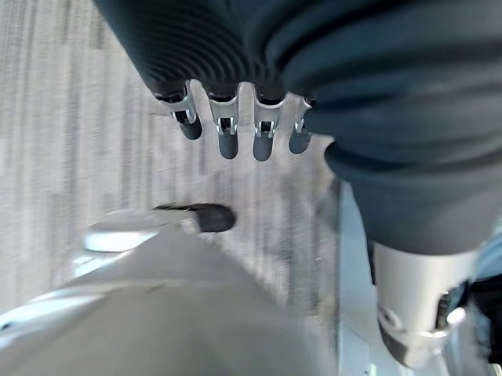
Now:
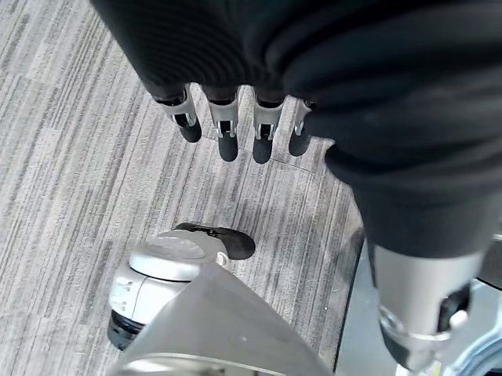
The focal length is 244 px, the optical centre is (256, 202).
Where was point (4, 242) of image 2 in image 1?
out of view
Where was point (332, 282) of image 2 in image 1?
[320, 233]
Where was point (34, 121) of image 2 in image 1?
out of view
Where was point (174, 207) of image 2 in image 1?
[145, 193]
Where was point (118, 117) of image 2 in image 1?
[61, 111]
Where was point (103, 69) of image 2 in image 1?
[33, 64]
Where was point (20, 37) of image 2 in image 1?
out of view
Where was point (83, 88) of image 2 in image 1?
[18, 89]
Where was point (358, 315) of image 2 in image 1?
[349, 258]
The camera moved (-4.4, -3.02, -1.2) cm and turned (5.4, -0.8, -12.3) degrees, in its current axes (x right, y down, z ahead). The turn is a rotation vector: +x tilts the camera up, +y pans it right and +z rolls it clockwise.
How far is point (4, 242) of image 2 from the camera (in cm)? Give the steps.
Match in image 1: out of view, so can't triangulate
Depth by eye ~ 47.5 cm
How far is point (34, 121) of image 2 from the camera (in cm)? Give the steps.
Match in image 1: out of view, so can't triangulate
Depth by eye ~ 50.2 cm
